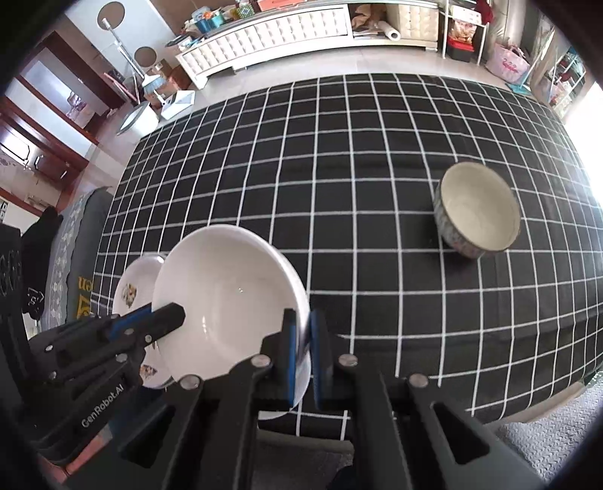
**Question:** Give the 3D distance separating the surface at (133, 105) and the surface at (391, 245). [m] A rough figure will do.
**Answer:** around 2.49 m

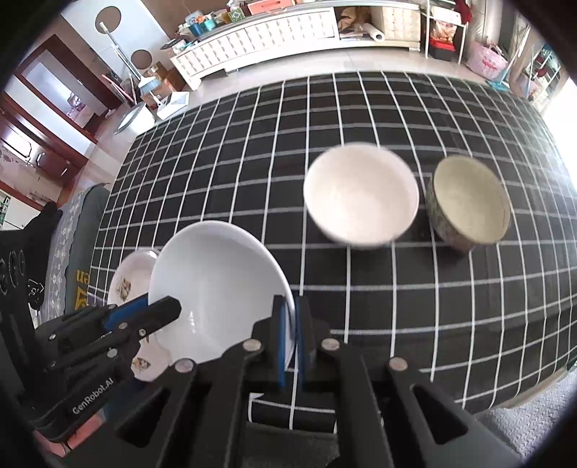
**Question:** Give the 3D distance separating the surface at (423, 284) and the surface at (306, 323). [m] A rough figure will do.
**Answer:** around 0.18 m

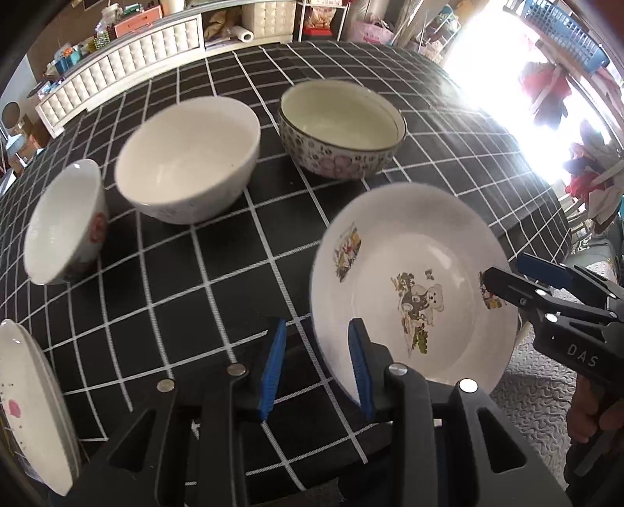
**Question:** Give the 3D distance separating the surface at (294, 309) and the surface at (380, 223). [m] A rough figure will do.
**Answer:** around 0.08 m

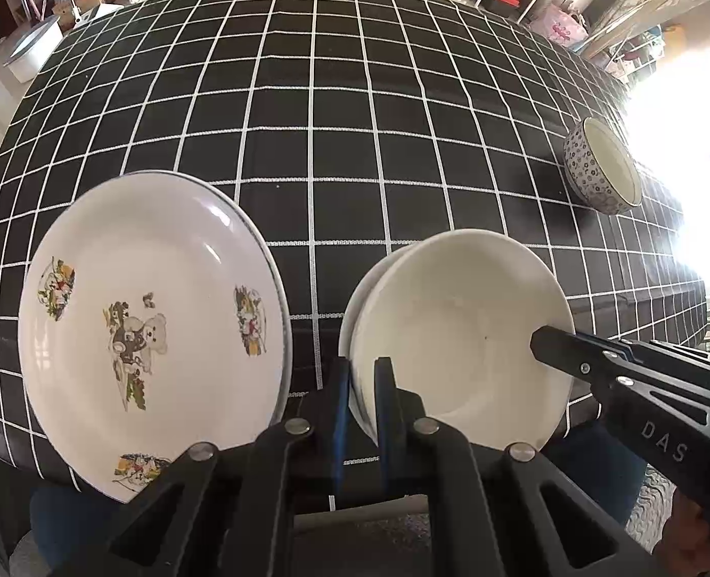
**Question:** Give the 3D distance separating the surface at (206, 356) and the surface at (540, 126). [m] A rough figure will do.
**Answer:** around 0.35 m

